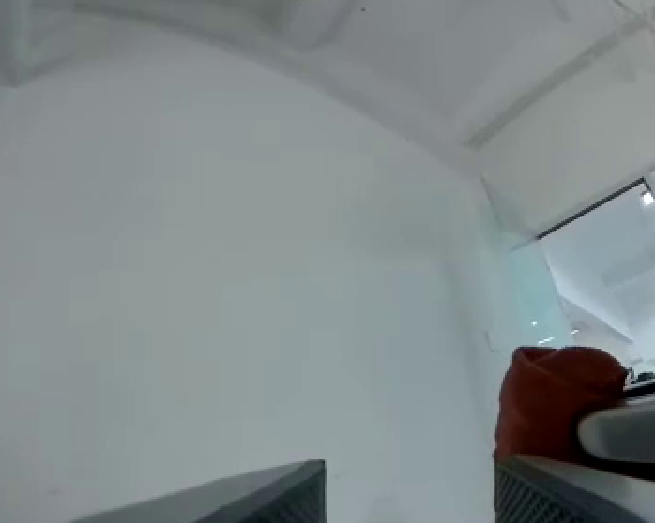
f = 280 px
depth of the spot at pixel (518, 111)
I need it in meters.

About 1.921 m.

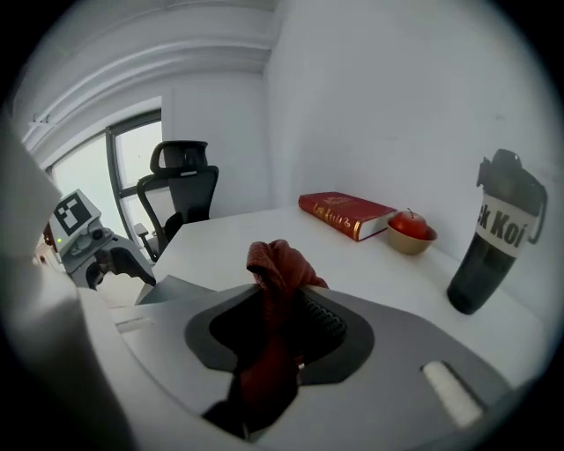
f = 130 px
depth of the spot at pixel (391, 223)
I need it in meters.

About 0.243 m.

